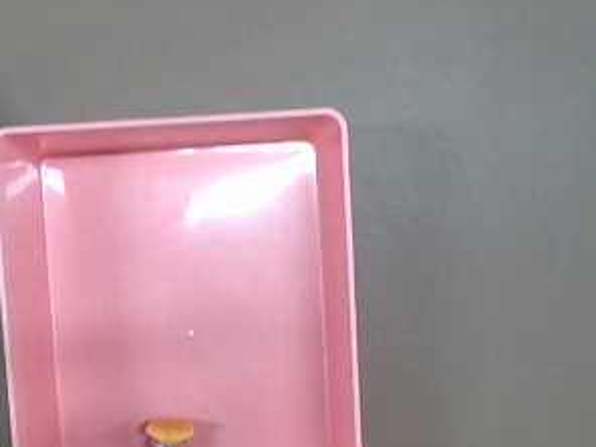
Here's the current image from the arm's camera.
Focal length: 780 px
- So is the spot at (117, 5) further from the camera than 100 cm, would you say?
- no
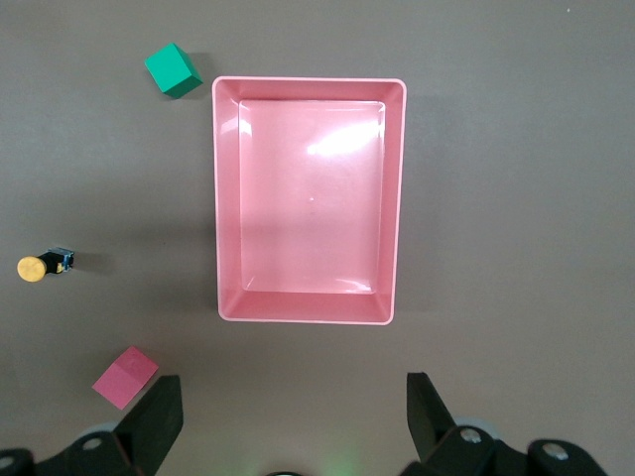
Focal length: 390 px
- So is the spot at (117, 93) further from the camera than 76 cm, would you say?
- no
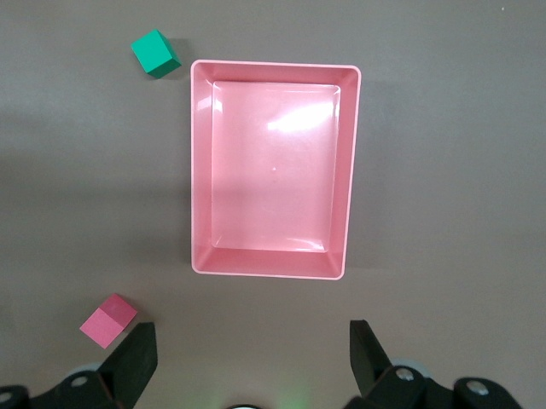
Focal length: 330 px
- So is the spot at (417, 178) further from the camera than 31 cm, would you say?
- yes
